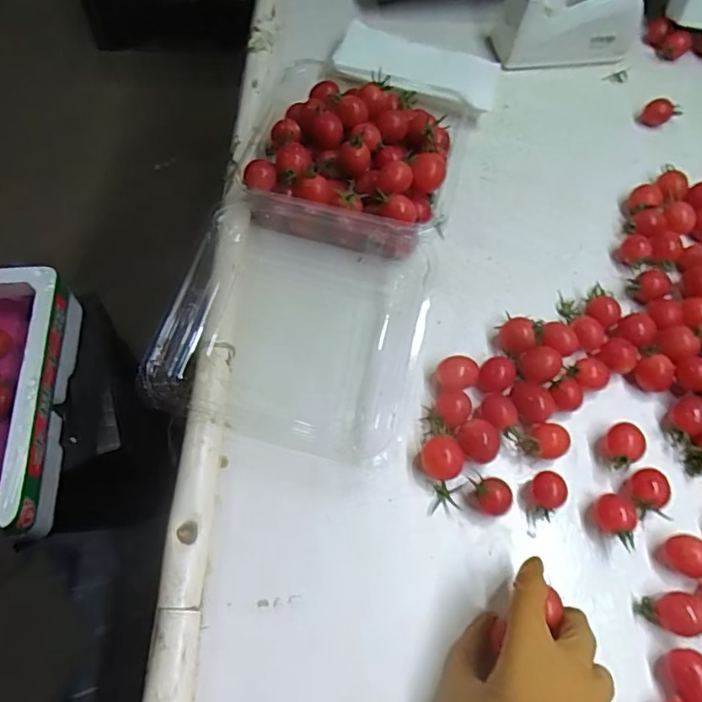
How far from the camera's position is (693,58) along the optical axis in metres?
0.61

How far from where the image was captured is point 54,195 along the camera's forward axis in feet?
5.10

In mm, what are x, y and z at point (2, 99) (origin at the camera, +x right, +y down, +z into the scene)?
(-886, -641, 1371)

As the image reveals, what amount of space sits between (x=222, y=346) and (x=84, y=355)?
13.92 inches

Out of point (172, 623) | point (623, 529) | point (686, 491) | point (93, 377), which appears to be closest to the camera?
point (172, 623)

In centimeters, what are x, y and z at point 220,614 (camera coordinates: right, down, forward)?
(-8.0, 16.1, 34.6)

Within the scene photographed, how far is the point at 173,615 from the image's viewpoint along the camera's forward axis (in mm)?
321

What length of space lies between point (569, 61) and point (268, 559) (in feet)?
1.86

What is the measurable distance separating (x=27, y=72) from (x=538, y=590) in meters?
1.56

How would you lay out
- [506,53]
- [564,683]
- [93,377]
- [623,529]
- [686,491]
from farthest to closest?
[93,377] > [506,53] > [686,491] > [623,529] > [564,683]

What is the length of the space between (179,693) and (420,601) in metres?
0.15

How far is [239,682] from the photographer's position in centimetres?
33.3

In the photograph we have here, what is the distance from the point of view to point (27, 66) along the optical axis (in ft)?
4.24

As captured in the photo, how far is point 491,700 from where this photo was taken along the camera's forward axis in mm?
289

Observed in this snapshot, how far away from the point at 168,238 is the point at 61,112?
0.42 m

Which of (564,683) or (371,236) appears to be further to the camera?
(371,236)

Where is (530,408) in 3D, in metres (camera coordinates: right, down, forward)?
(0.126, 0.040, 0.400)

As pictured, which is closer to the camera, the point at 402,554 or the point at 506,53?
the point at 402,554

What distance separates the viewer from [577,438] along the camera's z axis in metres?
0.41

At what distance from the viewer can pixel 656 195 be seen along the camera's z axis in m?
0.50

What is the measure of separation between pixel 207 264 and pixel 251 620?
0.25 meters

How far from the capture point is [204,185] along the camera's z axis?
1525mm
